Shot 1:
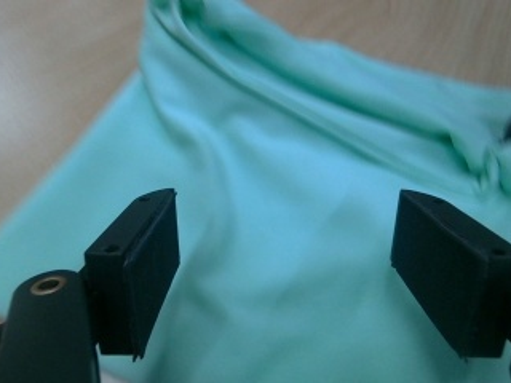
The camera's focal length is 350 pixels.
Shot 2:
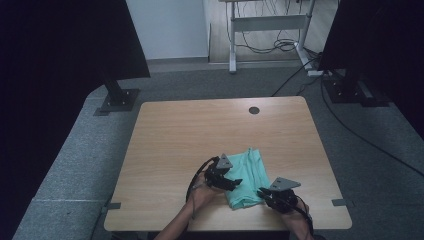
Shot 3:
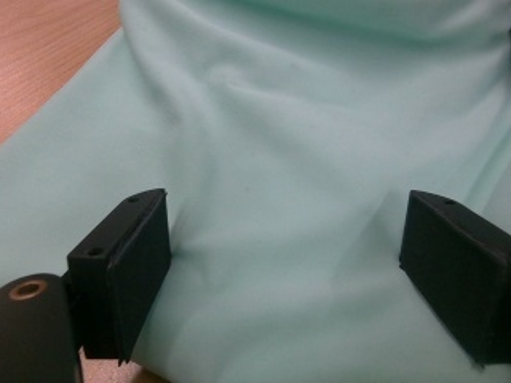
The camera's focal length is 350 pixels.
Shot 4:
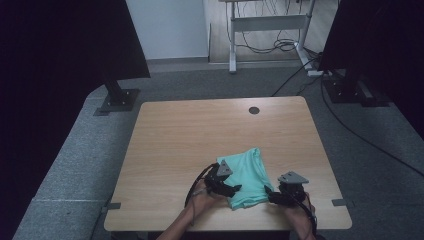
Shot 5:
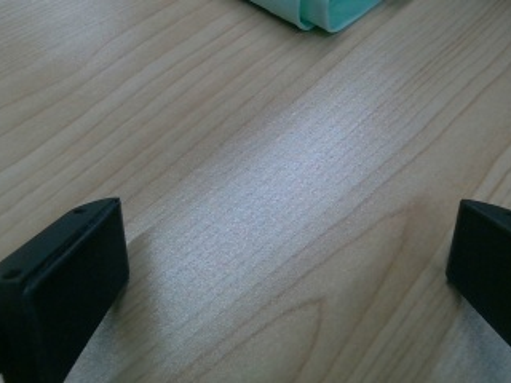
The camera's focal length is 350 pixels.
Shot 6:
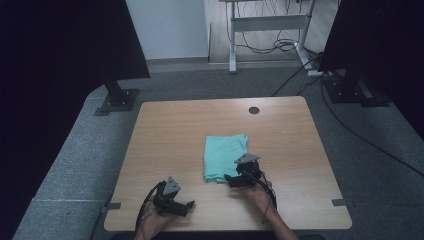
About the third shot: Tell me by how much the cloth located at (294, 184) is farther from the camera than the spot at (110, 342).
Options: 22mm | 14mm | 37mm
37mm
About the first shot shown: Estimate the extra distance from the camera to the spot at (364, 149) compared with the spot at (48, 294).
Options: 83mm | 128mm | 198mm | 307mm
83mm
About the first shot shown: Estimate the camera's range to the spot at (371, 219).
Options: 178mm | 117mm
117mm
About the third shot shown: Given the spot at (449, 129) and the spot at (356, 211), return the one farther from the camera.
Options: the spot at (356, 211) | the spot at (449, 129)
the spot at (449, 129)
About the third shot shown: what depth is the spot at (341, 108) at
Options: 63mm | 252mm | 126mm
126mm
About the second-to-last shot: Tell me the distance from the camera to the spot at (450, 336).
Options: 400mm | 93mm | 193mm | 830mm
93mm
